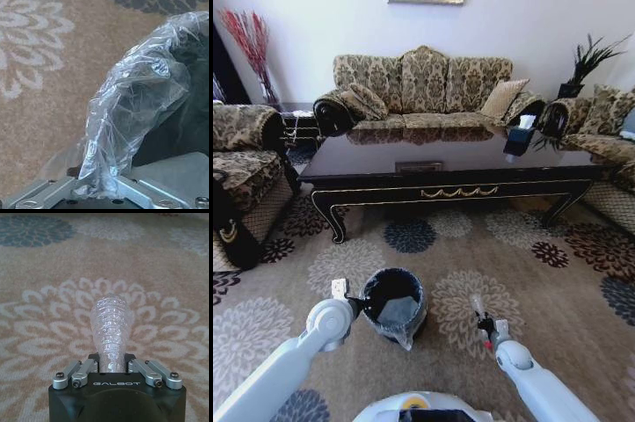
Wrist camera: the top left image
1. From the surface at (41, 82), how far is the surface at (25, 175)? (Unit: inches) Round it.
6 inches
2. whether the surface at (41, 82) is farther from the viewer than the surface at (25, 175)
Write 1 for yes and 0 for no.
1
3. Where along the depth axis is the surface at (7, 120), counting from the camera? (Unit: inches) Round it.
19 inches
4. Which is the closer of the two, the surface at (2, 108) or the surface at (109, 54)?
the surface at (2, 108)
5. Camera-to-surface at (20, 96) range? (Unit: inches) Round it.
20 inches
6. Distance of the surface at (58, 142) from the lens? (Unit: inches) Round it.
19 inches
